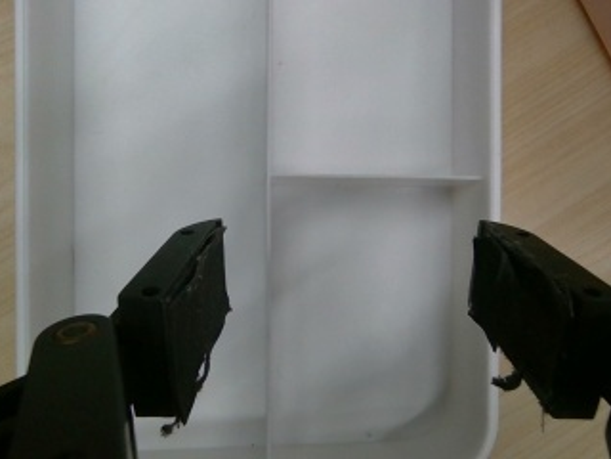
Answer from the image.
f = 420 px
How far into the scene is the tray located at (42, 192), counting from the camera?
about 14.1 cm
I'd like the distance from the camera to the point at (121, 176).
about 16.1 cm
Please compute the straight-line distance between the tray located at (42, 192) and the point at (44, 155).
about 1.3 cm
